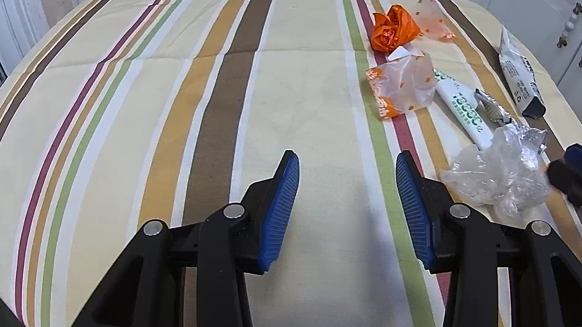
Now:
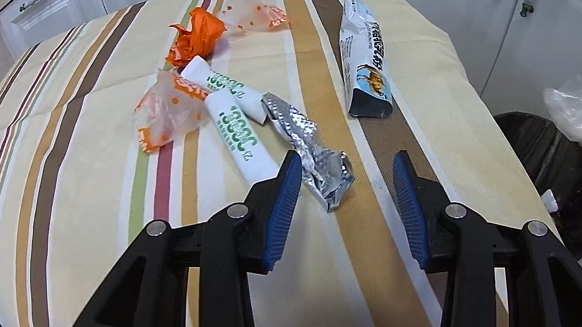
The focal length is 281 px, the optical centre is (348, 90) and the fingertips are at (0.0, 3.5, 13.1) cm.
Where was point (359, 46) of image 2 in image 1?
[520, 69]
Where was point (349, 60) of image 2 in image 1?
[520, 77]
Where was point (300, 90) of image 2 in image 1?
[485, 92]
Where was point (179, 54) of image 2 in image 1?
[390, 41]
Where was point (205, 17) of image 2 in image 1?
[408, 15]
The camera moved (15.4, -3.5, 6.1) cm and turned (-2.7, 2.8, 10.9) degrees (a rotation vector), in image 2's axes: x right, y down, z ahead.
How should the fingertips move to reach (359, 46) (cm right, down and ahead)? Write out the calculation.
In image 1: (520, 69)
Lens distortion: too large to triangulate
Depth by eye ~ 20.2 cm
Right of the camera = (x - centre x) * depth / focal length = (359 - 348) * 20.2 / 281 = 0.8 cm
Down from the camera = (y - centre y) * depth / focal length = (46 - 90) * 20.2 / 281 = -3.2 cm
Offset = (right, down, depth) - fingertips = (0.8, -3.2, 20.2) - (0.0, 3.5, 13.1) = (0.8, -6.7, 7.1) cm
Would closing now pinch that exact spot? no
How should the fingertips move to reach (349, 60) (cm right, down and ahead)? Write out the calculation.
In image 1: (520, 77)
Lens distortion: too large to triangulate
Depth by eye ~ 19.3 cm
Right of the camera = (x - centre x) * depth / focal length = (349 - 348) * 19.3 / 281 = 0.1 cm
Down from the camera = (y - centre y) * depth / focal length = (60 - 90) * 19.3 / 281 = -2.1 cm
Offset = (right, down, depth) - fingertips = (0.1, -2.1, 19.3) - (0.0, 3.5, 13.1) = (0.1, -5.6, 6.2) cm
Would closing now pinch that exact spot? no
